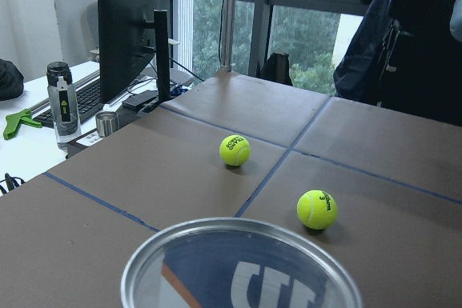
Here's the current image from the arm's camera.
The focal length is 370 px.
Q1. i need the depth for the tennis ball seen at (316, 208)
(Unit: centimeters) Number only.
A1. 63.1

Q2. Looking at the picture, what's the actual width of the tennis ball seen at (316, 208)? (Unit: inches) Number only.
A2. 2.6

